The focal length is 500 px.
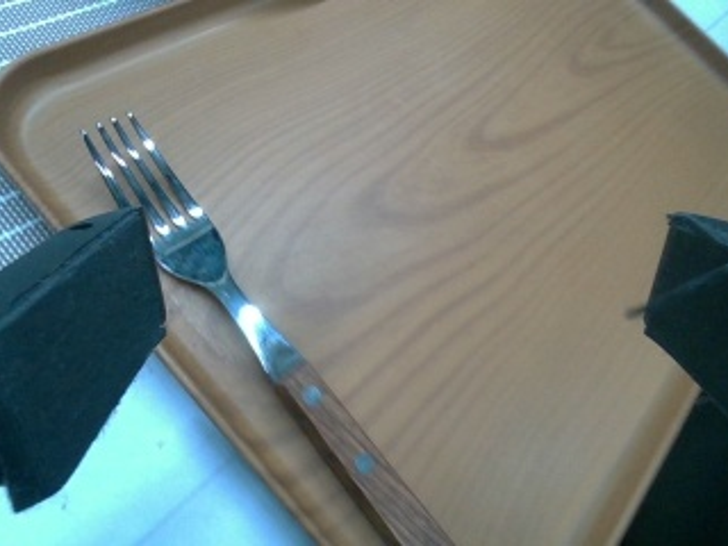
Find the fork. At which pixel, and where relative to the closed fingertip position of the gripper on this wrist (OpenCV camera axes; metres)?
[230, 296], offset (-0.052, 0.013, 0.063)

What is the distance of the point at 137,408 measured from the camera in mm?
156

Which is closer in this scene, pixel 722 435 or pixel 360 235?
pixel 360 235

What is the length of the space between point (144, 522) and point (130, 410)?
0.108 feet

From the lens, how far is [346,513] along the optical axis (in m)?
0.158

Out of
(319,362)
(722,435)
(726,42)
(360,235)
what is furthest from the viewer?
(726,42)

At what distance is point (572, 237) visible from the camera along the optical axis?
231 millimetres

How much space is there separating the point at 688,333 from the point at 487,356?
4.65 inches

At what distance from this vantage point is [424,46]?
25.1 cm

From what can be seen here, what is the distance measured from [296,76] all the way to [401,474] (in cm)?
17.0

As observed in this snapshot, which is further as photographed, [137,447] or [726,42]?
[726,42]

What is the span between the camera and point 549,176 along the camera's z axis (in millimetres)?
242

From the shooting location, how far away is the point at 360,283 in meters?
0.190

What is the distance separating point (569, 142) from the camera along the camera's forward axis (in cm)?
25.6

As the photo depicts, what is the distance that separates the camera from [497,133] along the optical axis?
0.243m

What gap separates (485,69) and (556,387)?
0.543 ft

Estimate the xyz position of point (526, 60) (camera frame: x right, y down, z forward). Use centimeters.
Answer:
(9.0, -11.8, 27.1)

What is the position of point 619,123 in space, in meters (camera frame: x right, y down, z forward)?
(0.144, -0.084, 0.274)
